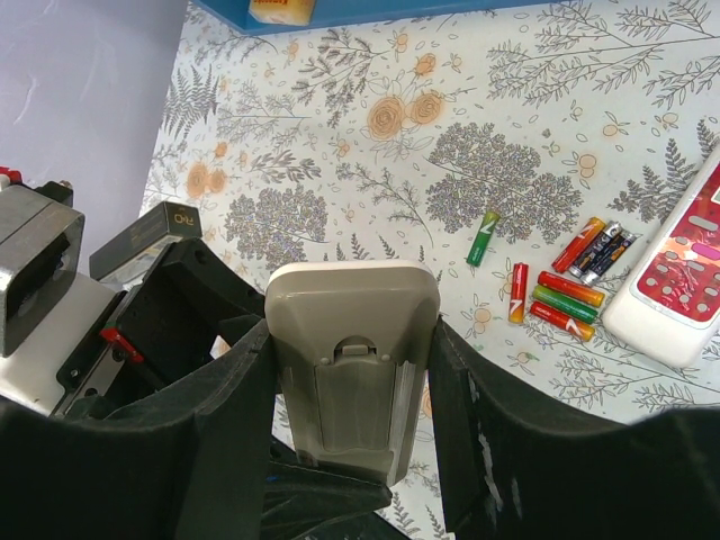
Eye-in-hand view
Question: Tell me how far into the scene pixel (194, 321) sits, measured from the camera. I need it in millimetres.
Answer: Approximately 214 mm.

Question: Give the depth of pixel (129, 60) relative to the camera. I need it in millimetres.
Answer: 595 mm, roughly.

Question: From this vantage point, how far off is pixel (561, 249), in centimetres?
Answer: About 31.2 cm from the camera.

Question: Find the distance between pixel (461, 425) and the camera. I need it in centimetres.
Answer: I'd say 10.4 cm.

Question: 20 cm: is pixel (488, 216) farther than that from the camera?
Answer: Yes

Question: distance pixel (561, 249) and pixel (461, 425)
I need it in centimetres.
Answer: I'd say 24.6 cm.

